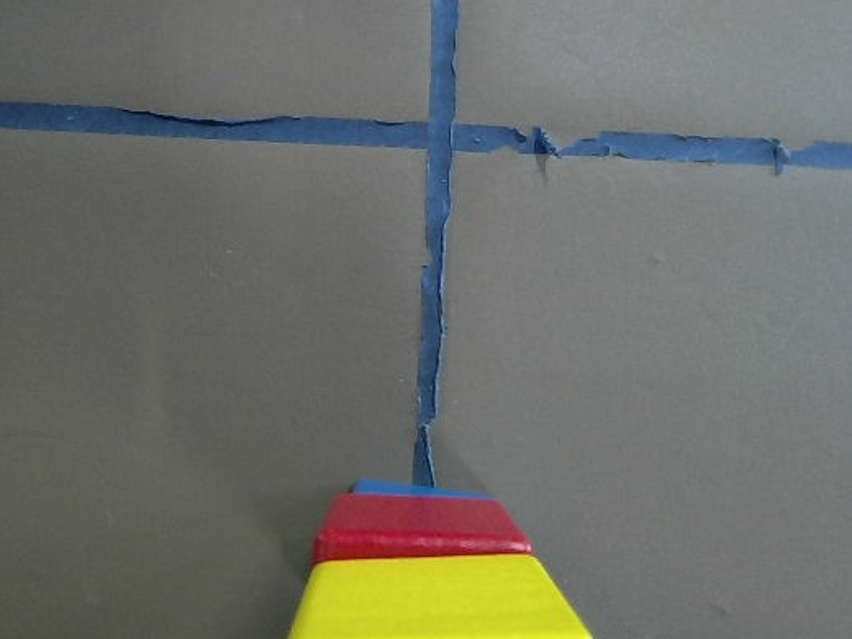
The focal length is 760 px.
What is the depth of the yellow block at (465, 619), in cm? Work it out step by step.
Physical size: about 5.5 cm
Edge pixels: (295, 619), (579, 619)
Size in the image = 579 - 295 = 284 px
Depth = focal length * physical size / size in the image = 760 * 5.5 / 284 = 14.7 cm
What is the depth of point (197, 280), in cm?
27.6
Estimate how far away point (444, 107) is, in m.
0.28
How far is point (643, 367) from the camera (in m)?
0.28
